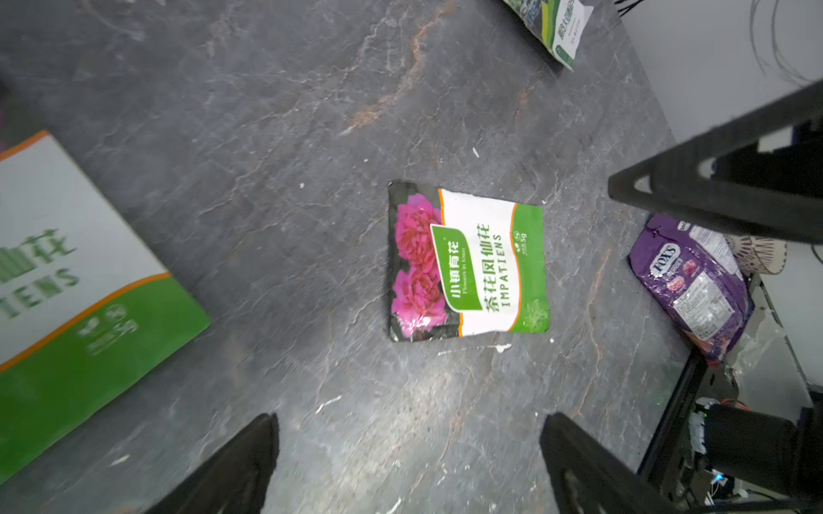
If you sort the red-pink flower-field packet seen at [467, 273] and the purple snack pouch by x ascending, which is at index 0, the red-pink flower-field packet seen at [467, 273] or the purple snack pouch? the red-pink flower-field packet
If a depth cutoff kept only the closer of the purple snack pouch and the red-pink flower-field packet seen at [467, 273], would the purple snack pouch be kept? no
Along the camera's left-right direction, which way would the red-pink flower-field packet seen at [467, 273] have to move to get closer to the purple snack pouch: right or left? right
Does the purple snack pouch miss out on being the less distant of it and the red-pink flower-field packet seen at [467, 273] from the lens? yes
